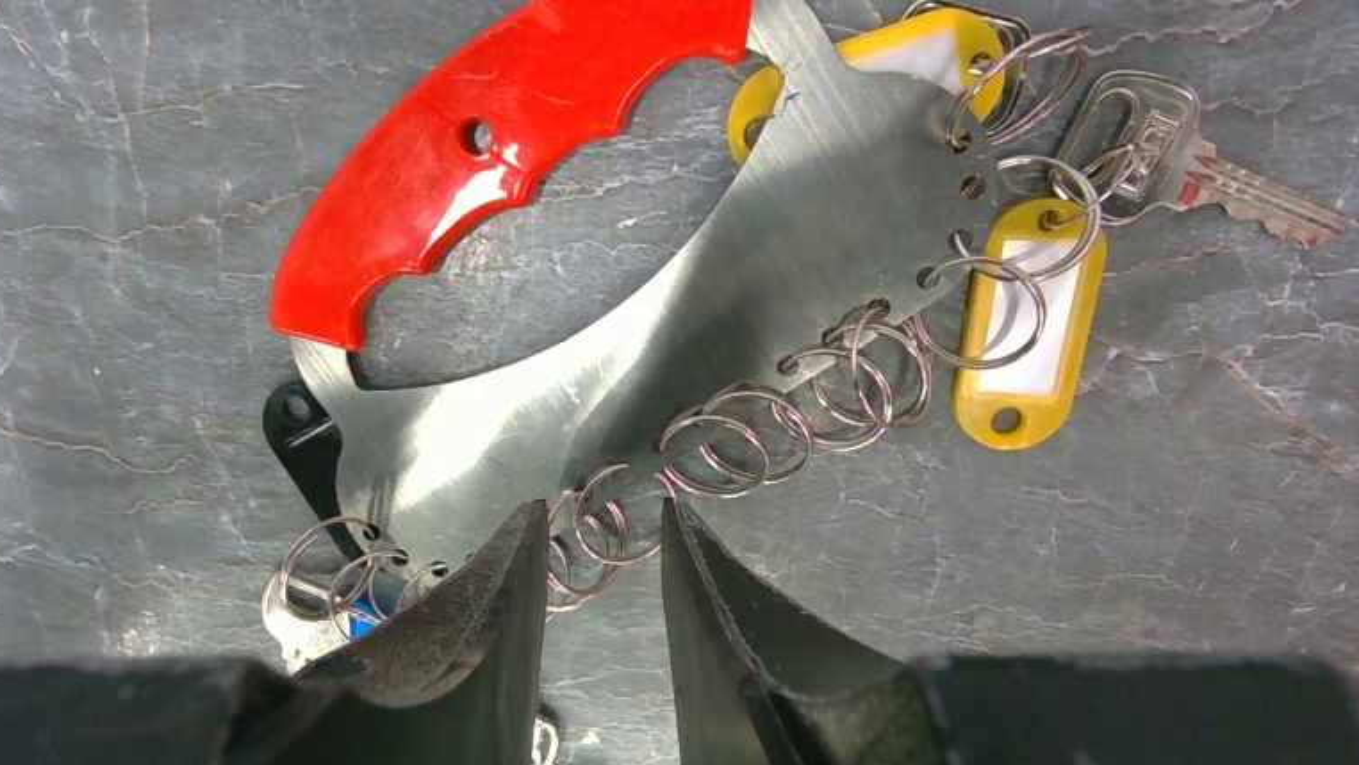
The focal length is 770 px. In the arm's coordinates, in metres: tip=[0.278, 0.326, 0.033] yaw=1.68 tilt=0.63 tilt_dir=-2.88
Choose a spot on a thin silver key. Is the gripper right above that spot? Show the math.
Thin silver key: pixel (1170, 173)
Where the gripper would land: (614, 486)
Error right in the image: about 0.103 m
Error up in the image: about 0.064 m
Image right, in the arm's axes = (cos(yaw), sin(yaw)) = (cos(1.68), sin(1.68)) = (-0.109, 0.994)
Image up, in the arm's axes = (-sin(yaw), cos(yaw)) = (-0.994, -0.109)
Move = error right * image right + error up * image up = 0.103 * (-0.109, 0.994) + 0.064 * (-0.994, -0.109) = (-0.075, 0.095) m
Target = tip + move = (0.278, 0.326) + (-0.075, 0.095) = (0.203, 0.421) m
Length of the move = sqrt((-0.075)^2 + 0.095^2) = 0.121 m
Lined up (within 0.02 m)? 0.121 >= 0.02, so no
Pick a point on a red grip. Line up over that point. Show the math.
Red grip: pixel (546, 81)
Where the gripper would land: (614, 486)
Error right in the image: about -0.011 m
Error up in the image: about 0.082 m
Image right, in the arm's axes = (cos(yaw), sin(yaw)) = (cos(1.68), sin(1.68)) = (-0.109, 0.994)
Image up, in the arm's axes = (-sin(yaw), cos(yaw)) = (-0.994, -0.109)
Move = error right * image right + error up * image up = -0.011 * (-0.109, 0.994) + 0.082 * (-0.994, -0.109) = (-0.080, -0.020) m
Target = tip + move = (0.278, 0.326) + (-0.080, -0.020) = (0.198, 0.306) m
Length of the move = sqrt((-0.080)^2 + (-0.020)^2) = 0.082 m
Lined up before moving (within 0.02 m)? 0.082 >= 0.02, so no
